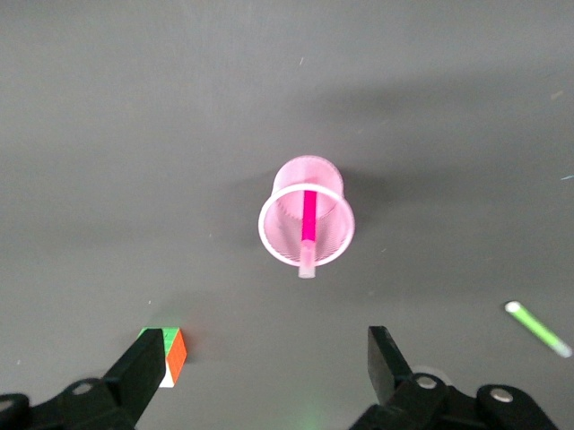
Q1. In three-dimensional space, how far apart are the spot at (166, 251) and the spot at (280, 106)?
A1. Roughly 25.0 cm.

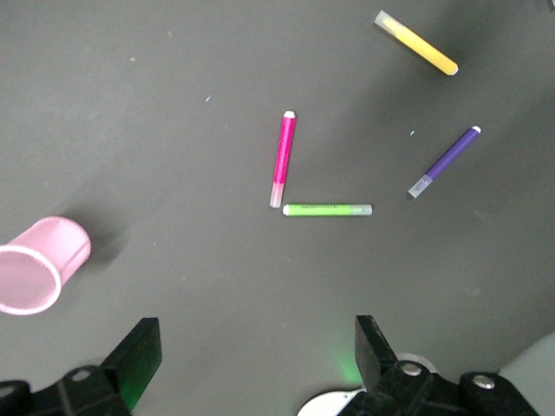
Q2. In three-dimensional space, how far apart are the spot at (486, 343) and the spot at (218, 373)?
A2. Roughly 50.7 cm.

